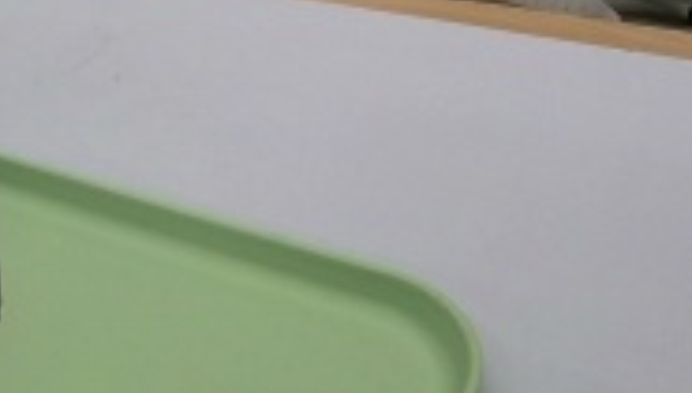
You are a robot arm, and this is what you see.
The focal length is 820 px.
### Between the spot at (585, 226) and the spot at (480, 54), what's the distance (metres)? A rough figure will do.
approx 0.15 m

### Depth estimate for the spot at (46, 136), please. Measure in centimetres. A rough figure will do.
Maybe 32 cm.

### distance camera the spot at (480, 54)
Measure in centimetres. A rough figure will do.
I'd estimate 40 cm.

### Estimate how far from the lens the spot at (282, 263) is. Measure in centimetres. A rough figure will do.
It's 25 cm away.

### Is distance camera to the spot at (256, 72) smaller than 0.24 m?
no

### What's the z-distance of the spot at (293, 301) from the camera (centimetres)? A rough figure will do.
24 cm from the camera.

